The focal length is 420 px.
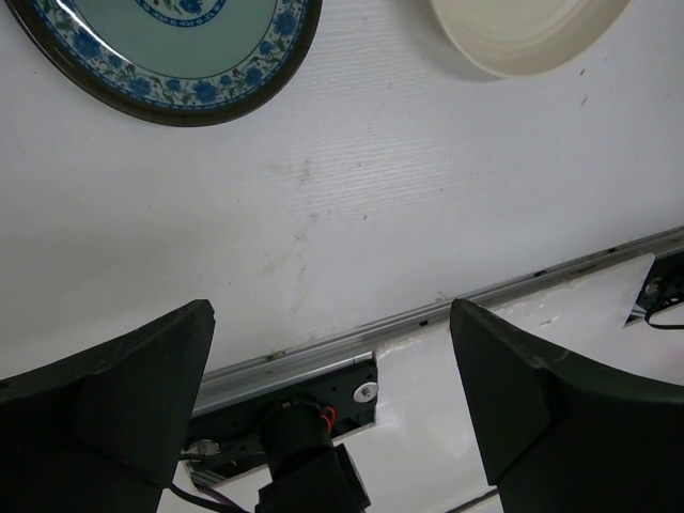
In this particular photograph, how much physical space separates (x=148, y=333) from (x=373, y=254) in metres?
0.265

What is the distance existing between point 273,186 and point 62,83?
0.130 m

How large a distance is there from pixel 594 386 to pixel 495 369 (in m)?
0.034

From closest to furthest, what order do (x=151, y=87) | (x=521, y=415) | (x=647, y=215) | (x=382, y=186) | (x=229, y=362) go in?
1. (x=521, y=415)
2. (x=151, y=87)
3. (x=382, y=186)
4. (x=229, y=362)
5. (x=647, y=215)

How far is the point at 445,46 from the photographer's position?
0.944 ft

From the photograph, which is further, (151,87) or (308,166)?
(308,166)

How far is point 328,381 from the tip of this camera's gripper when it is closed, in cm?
29.3

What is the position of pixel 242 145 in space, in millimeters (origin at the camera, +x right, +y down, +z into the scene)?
(-67, -75, 270)

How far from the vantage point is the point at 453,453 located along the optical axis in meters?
0.620

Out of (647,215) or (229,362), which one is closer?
(229,362)

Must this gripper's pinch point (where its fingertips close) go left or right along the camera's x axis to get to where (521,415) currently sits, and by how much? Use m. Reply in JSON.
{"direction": "right", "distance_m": 0.043}

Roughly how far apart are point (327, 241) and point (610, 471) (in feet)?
0.928

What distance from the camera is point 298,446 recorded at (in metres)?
0.361

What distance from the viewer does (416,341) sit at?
442mm

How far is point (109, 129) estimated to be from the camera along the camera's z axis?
0.236m

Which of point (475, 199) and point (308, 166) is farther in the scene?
point (475, 199)

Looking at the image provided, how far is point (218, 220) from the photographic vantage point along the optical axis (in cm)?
29.1

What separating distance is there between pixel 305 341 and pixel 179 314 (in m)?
0.265

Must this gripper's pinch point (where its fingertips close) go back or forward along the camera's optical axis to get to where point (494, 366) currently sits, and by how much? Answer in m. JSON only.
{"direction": "back", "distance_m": 0.046}

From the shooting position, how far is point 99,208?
0.256 metres

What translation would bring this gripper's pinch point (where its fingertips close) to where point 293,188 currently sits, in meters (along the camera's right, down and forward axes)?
(-0.031, -0.069, 0.150)

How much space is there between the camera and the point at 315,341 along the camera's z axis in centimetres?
38.8

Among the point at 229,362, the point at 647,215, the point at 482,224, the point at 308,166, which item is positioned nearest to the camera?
the point at 308,166

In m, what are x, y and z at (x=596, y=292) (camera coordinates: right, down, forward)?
(0.323, 0.038, 0.533)

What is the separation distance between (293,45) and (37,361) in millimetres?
276

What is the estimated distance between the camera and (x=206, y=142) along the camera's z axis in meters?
0.261

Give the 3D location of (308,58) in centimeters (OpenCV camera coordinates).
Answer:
(-2.3, -12.7, 25.8)
